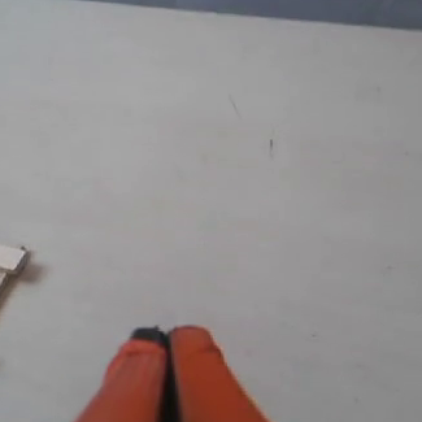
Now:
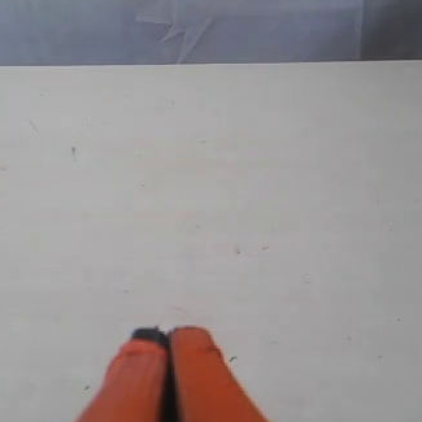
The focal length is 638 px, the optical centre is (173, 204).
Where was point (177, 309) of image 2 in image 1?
[360, 364]
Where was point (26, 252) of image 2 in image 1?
[225, 268]
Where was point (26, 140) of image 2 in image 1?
[226, 123]
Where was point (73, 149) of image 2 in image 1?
[271, 142]
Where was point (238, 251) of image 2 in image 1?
out of view
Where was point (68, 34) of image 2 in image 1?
out of view
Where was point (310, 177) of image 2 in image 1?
out of view
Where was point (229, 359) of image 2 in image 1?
out of view
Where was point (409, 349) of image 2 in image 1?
out of view
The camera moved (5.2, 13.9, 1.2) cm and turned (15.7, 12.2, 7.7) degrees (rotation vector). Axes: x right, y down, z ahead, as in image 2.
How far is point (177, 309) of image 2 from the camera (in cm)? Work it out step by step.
Same point in image 1: (360, 364)
Lens distortion: small
Corrected for the turn = (360, 364) rotated by (-15.7, -12.2, -7.7) degrees = (264, 536)
Disparity in y = 536 − 309 = 227 px
Pixels from centre = 536 − 204 = 332 px
Depth = (focal length × move down − pixels from centre × move ahead) ÷ disparity = (638 × 13.9 − 332 × 1.2) ÷ 227 = (8868.2 − 398.4) ÷ 227 = 8469.8 ÷ 227 = 37.3 cm
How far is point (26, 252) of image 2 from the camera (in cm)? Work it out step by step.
Same point in image 1: (225, 268)
Lens distortion: small
Corrected for the turn = (225, 268) rotated by (-15.7, -12.2, -7.7) degrees = (108, 456)
Disparity in y = 456 − 252 = 204 px
Pixels from centre = 456 − 204 = 252 px
Depth = (focal length × move down − pixels from centre × move ahead) ÷ disparity = (638 × 13.9 − 252 × 1.2) ÷ 204 = (8868.2 − 302.4) ÷ 204 = 8565.8 ÷ 204 = 42.0 cm
